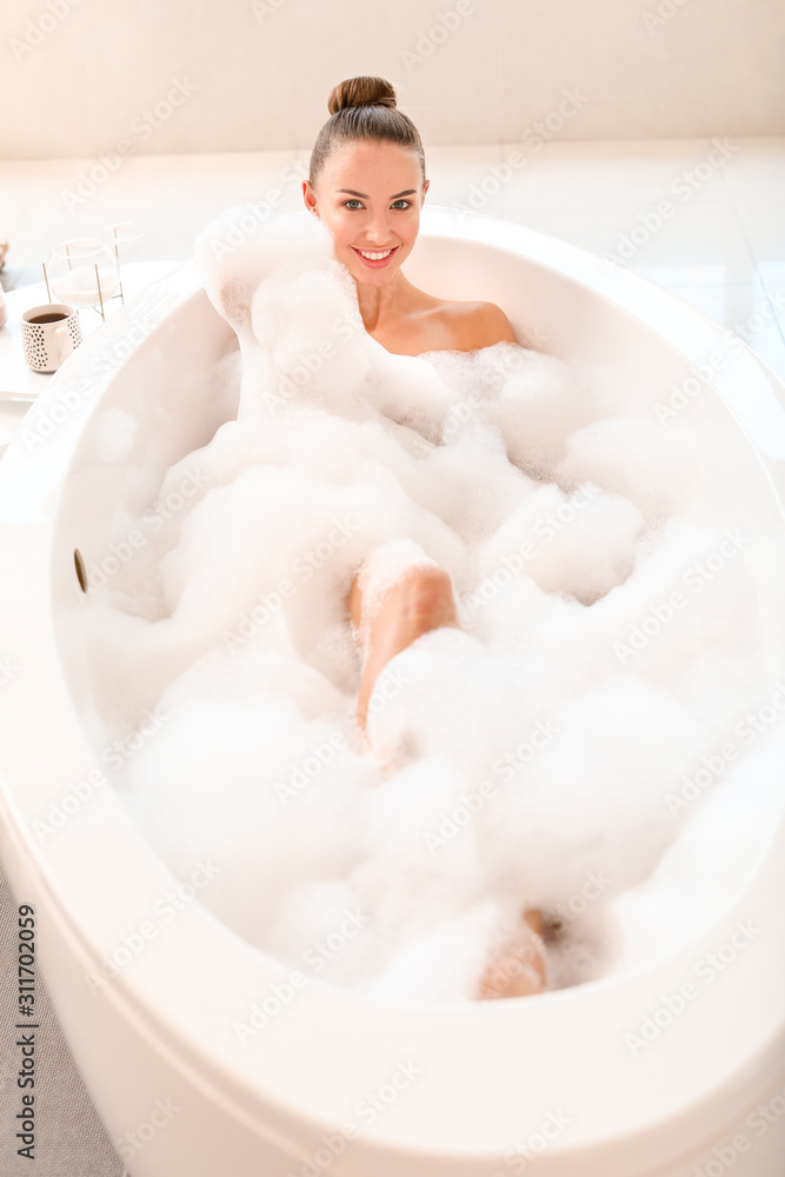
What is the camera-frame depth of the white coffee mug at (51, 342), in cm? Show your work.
Opposite edges: (51, 303), (51, 372)
Actual size parallel to the image plane: about 12.2 cm
Size in the image = 372 - 303 = 69 px
Focal length: about 1080 px
Distance = focal length * actual size / size in the image = 1080 * 12.2 / 69 = 191.0 cm
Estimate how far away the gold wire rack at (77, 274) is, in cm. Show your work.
Opposite edges: (102, 241), (102, 320)
Actual size parallel to the image plane: about 15.3 cm
Size in the image = 320 - 241 = 79 px
Distance = focal length * actual size / size in the image = 1080 * 15.3 / 79 = 209.2 cm
